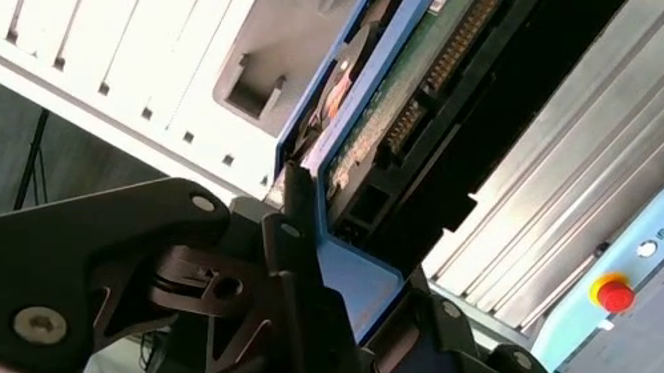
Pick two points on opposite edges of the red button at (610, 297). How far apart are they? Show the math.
Real size ≈ 3.1 cm
Edge pixels: (598, 297), (634, 297)
Size in pixels = 634 − 598 = 36 px
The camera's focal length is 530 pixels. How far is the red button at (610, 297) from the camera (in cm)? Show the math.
Distance = focal length × real size / size in pixels = 530 × 3.1 / 36 = 45.6 cm
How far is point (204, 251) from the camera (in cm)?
10.5
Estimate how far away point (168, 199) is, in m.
0.105
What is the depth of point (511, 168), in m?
0.479
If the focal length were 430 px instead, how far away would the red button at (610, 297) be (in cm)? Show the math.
Distance = focal length × real size / size in pixels = 430 × 3.1 / 36 = 37.0 cm
